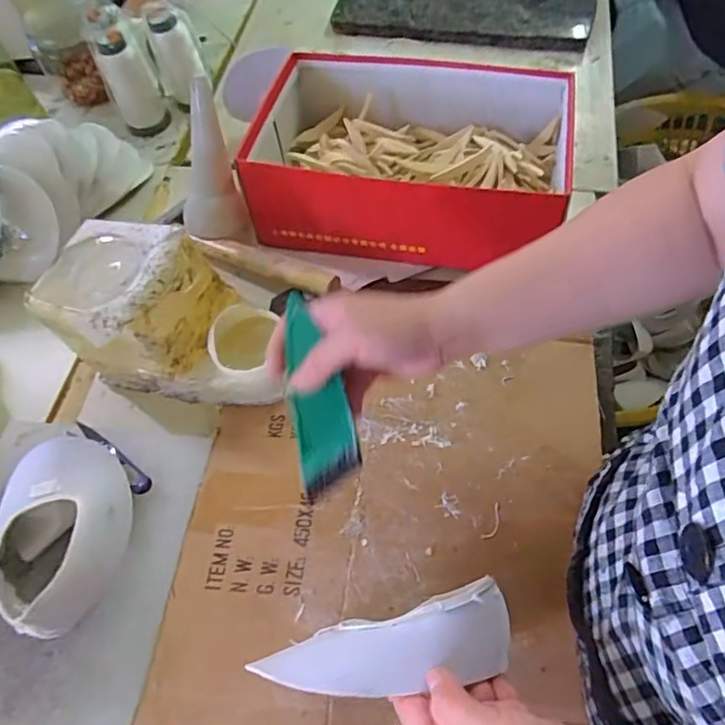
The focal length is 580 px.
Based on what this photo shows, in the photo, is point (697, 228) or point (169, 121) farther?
point (169, 121)

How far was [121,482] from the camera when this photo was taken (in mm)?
500

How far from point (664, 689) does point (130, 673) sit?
1.206ft

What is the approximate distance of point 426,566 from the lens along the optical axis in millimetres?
442

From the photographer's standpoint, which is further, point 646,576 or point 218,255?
point 218,255

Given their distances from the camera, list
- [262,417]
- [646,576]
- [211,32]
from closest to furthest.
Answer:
[646,576] → [262,417] → [211,32]

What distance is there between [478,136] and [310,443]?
17.46 inches

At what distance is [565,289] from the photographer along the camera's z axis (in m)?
0.384

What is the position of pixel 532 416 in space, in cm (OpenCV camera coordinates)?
(15.2, 4.9, 50.5)

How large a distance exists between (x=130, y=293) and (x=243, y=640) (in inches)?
11.16

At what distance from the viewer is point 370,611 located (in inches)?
16.85

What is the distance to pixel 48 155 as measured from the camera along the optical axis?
2.194 ft

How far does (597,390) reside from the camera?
51.5cm

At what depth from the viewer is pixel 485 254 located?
59.5cm

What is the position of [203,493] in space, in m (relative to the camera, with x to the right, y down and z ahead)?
(-0.134, 0.113, 0.499)

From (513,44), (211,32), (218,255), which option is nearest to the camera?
(218,255)

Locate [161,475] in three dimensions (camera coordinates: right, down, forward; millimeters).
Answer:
(-173, 99, 512)

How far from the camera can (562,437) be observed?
0.495 metres

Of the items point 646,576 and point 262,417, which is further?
point 262,417

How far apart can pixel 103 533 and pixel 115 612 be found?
0.199 ft

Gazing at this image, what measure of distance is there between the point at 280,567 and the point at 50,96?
82.4 cm

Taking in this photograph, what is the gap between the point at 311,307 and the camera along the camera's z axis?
0.412 meters

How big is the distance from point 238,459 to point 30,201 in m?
0.392
